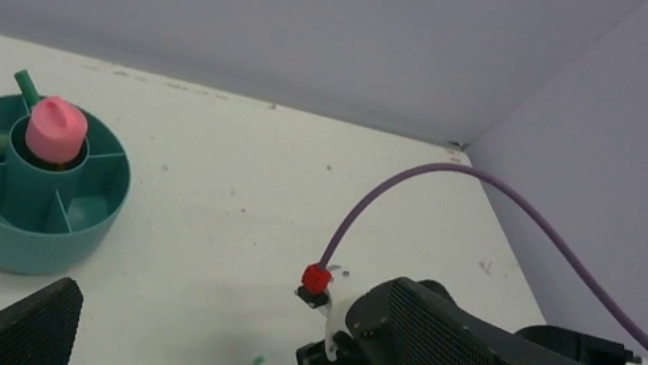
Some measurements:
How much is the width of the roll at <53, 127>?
Maybe 41 millimetres.
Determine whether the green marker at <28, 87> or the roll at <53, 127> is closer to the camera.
The nearer one is the roll.
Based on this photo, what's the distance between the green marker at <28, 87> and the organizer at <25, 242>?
I'd say 143 millimetres.
